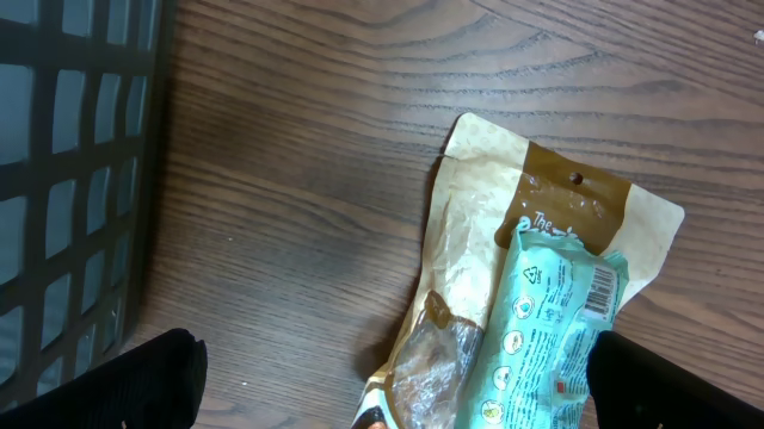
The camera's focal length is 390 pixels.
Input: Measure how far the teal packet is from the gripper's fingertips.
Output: 14.5 cm
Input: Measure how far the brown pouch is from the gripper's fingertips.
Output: 14.5 cm
